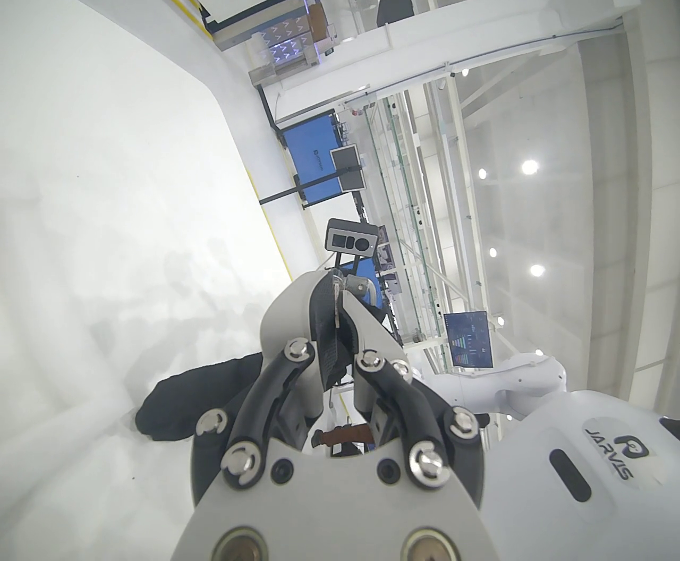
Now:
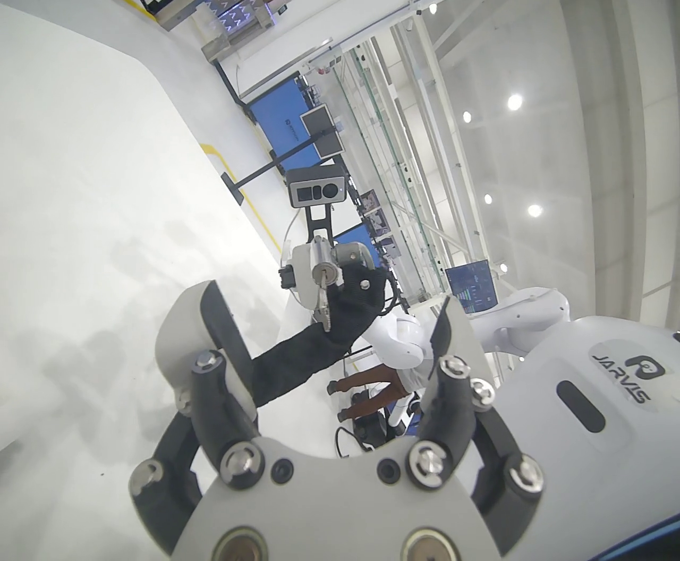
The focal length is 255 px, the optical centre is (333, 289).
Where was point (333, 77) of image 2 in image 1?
[363, 118]
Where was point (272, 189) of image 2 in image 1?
[290, 211]
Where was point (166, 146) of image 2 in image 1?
[218, 169]
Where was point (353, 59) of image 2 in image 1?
[384, 106]
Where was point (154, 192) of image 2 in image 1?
[205, 212]
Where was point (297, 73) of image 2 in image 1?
[332, 110]
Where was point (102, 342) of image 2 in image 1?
[147, 351]
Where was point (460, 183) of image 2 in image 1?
[469, 233]
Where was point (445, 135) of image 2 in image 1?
[460, 187]
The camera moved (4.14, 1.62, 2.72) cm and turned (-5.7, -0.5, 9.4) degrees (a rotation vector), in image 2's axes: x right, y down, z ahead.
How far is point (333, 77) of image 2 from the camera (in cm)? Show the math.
In image 1: (363, 118)
Lens distortion: too large to triangulate
Depth ≈ 417.0 cm
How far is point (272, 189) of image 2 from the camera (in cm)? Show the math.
In image 1: (290, 211)
Lens distortion: small
With the camera's turn undone = (290, 211) rotated by (5.7, 0.5, -9.4) degrees = (276, 191)
Parallax in x = 276 - 272 = 4 px, too small to triangulate
Depth ≈ 359.2 cm
